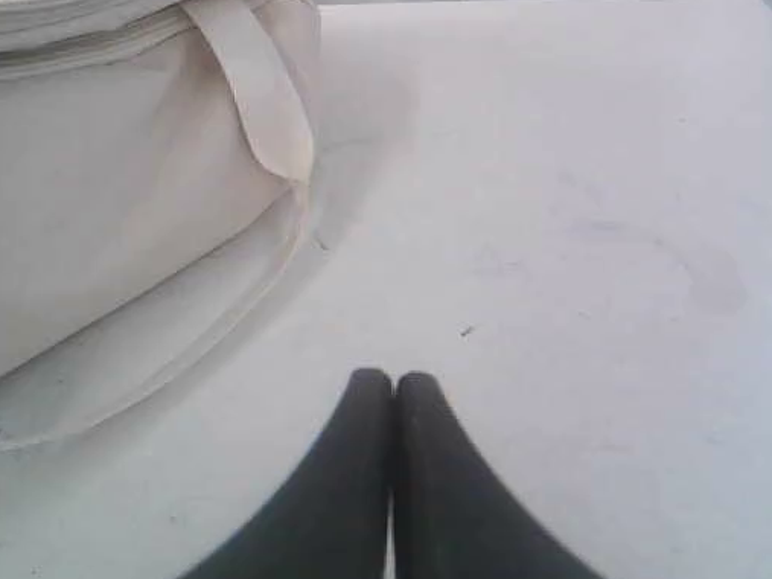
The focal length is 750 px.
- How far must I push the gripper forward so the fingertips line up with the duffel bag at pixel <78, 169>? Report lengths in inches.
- 9.0 in
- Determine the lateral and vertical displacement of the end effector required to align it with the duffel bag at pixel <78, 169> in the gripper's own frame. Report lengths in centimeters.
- 13.9 cm left, 2.2 cm down
